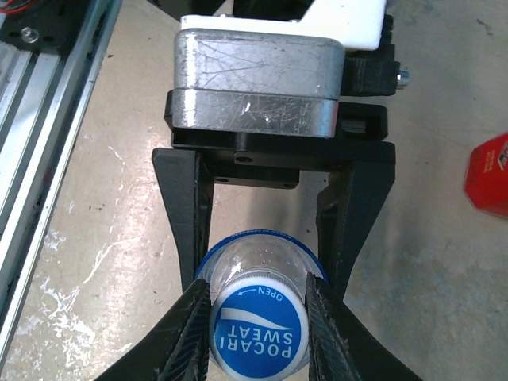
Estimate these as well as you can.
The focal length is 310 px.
Operator: Measuring distance in pixels from the image's bottom edge, which of the all-red bottle at (488, 175) or the metal rail at (48, 95) is farther?
Robot: The metal rail
Operator: If you convert top-origin pixel y to y-up coordinates using y' = height - y, which has the smaller y', the all-red bottle at (488, 175) or the metal rail at (48, 95)?
Robot: The all-red bottle
Operator: After a quarter turn counterclockwise, is the metal rail at (48, 95) below or above the all-red bottle at (488, 175)?
Robot: Below
Operator: If I'm looking into the lens and want the metal rail at (48, 95) moved next to the all-red bottle at (488, 175), do I move it to my left or right?
Robot: Left
